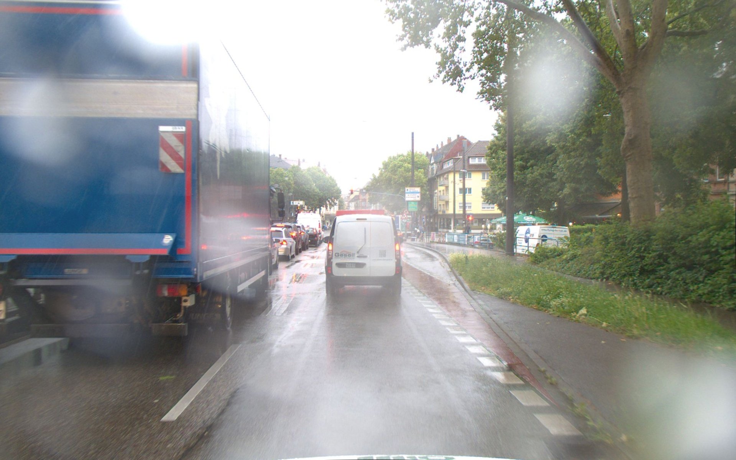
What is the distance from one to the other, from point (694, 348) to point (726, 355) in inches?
19.0

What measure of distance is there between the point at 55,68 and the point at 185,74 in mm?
1348

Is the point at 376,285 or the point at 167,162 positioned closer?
the point at 167,162

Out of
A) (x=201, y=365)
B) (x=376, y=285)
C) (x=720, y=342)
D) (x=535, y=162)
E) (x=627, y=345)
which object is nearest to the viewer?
(x=201, y=365)

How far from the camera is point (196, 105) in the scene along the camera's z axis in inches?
259

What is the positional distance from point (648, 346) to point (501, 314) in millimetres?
3705

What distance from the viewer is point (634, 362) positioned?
685cm

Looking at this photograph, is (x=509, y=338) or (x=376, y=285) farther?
(x=376, y=285)

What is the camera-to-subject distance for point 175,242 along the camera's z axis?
21.6 feet

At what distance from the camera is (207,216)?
6.60 metres

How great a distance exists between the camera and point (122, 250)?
21.1 ft

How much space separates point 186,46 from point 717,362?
657 centimetres

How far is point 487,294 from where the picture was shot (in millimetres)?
14037

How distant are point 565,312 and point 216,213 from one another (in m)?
6.59

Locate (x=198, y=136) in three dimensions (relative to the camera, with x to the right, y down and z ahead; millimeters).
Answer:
(-1862, -905, 6558)

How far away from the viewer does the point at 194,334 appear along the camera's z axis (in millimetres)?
6456

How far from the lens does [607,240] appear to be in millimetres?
16409

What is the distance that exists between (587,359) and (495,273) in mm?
9257

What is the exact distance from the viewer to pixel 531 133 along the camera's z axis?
159ft

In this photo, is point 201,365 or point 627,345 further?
point 627,345

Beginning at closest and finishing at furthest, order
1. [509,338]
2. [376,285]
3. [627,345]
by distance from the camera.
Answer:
[627,345], [509,338], [376,285]

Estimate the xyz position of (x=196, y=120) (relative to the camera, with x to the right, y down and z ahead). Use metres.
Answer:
(-1.88, -1.07, 6.56)

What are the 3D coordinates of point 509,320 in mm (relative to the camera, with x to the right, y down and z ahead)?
(2248, 1488, 10250)
